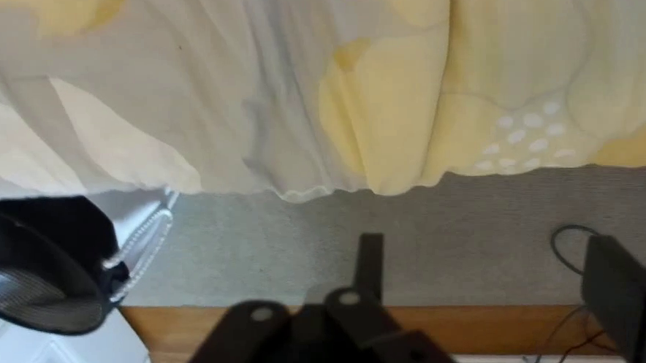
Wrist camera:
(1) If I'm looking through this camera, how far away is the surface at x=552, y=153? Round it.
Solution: Close to 48 centimeters.
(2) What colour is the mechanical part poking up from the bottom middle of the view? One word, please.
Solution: Black
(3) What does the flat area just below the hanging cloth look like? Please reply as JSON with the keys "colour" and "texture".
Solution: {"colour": "grey", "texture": "finely textured"}
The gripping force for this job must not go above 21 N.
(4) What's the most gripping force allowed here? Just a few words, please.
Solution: 21 N at most
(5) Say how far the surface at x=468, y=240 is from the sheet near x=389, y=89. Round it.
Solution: Around 119 centimeters.
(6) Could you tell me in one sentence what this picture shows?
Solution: A pale fabric with yellow and white patterns hangs over a grey surface, with a dark mesh object and a white cord at the left and black mechanical parts at the bottom and right.
